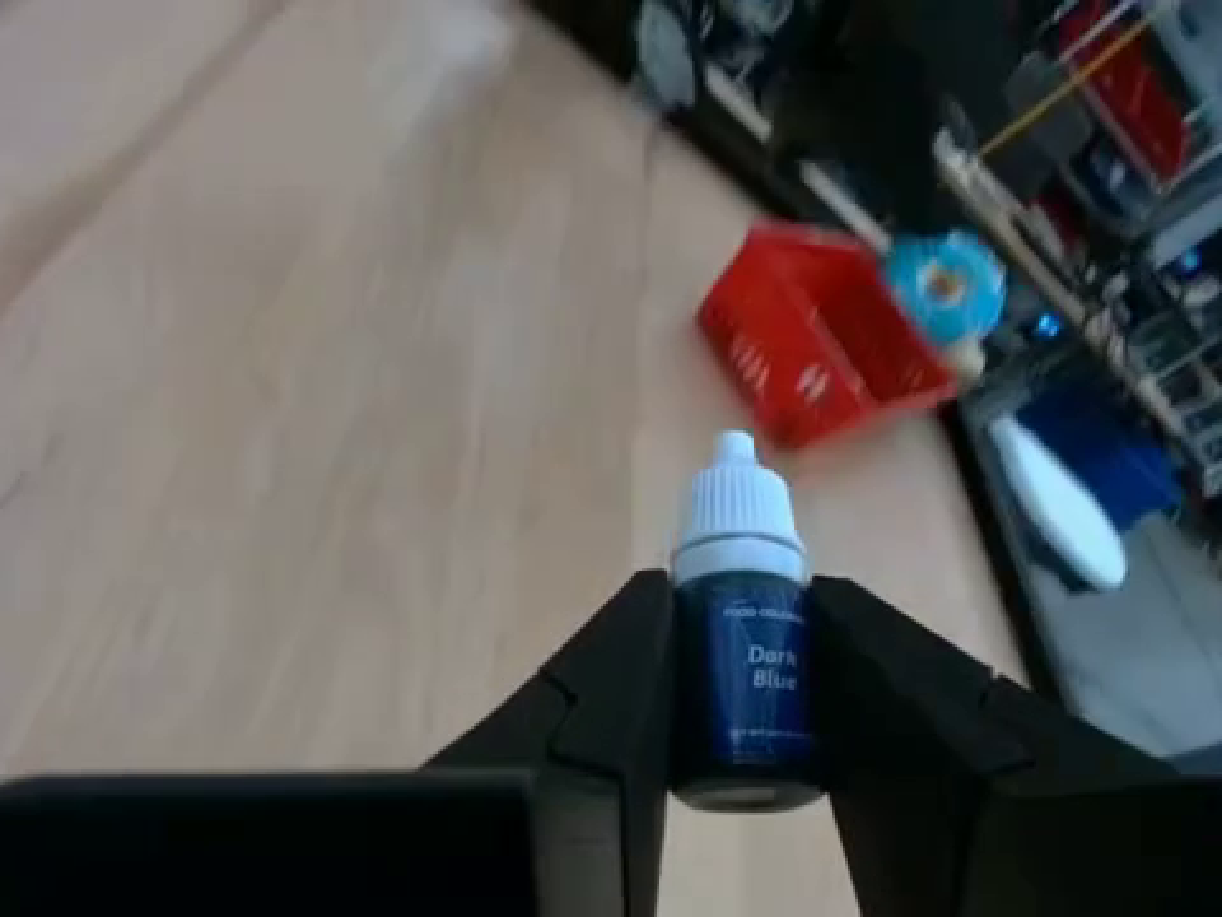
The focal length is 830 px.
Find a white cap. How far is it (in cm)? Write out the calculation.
Location: (739, 503)
Edge pixels: (688, 508), (793, 508)
Apparent size = 793 - 688 = 105 px
Actual size ≈ 1.4 cm
Depth = focal length × actual size / apparent size = 830 × 1.4 / 105 = 11.1 cm
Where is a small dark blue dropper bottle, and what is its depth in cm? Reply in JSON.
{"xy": [744, 668], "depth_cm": 9.1}
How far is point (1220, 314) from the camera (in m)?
4.223
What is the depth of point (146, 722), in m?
0.163
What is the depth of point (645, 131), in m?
0.529
